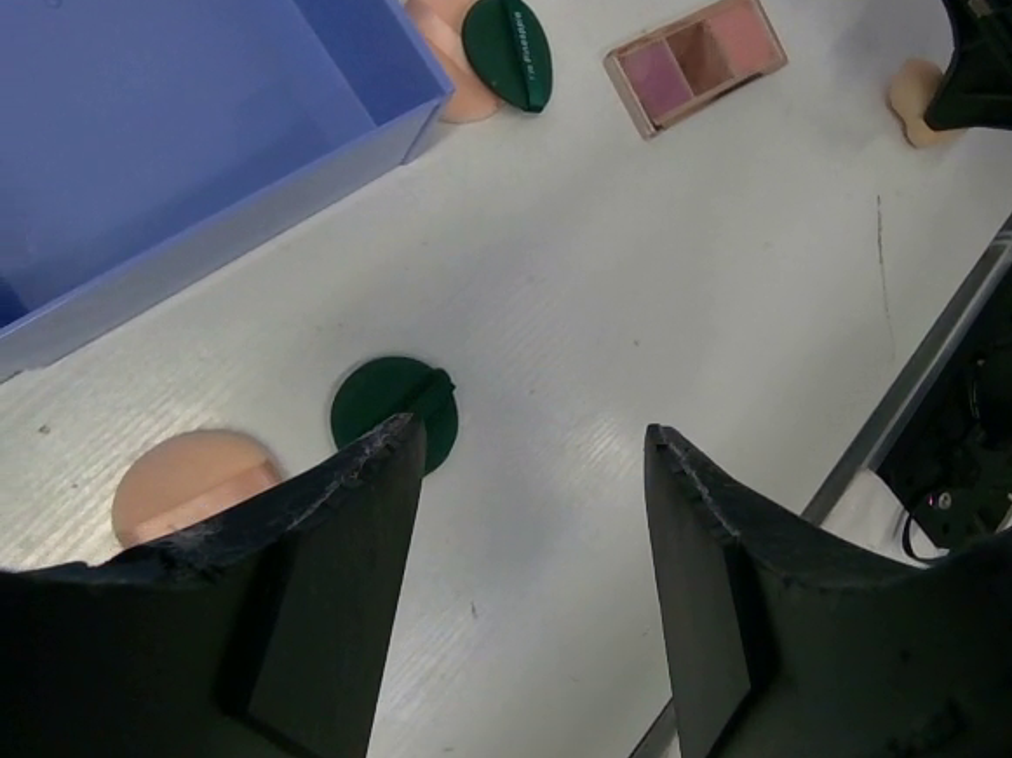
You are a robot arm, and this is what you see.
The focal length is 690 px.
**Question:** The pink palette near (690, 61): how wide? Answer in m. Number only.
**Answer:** 0.045

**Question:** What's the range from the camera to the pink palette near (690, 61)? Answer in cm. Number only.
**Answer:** 35.5

